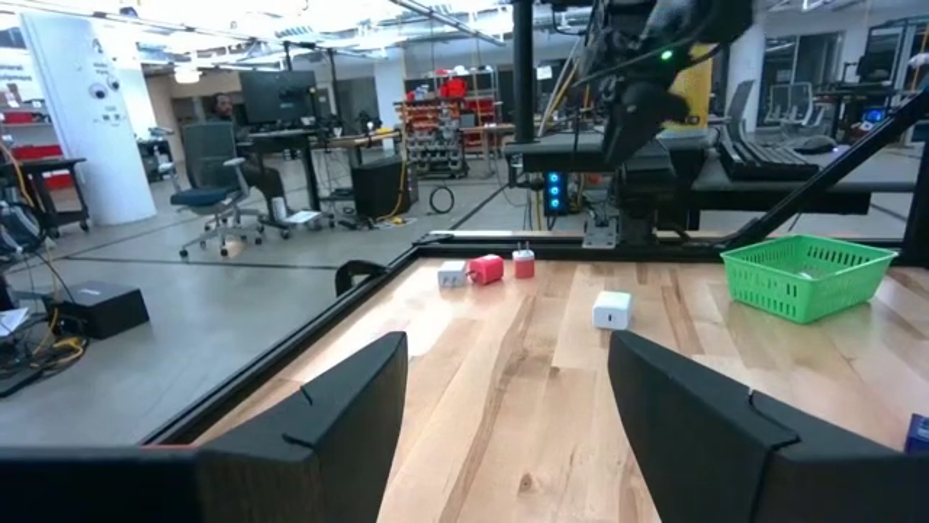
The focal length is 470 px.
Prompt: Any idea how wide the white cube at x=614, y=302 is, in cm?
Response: 3.8 centimeters

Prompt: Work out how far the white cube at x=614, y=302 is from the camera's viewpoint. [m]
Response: 0.521 meters

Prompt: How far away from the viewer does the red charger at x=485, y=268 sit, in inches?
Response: 26.5 inches

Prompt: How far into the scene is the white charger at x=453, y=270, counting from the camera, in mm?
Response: 679 millimeters

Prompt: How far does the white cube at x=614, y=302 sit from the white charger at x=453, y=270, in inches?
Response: 9.6 inches

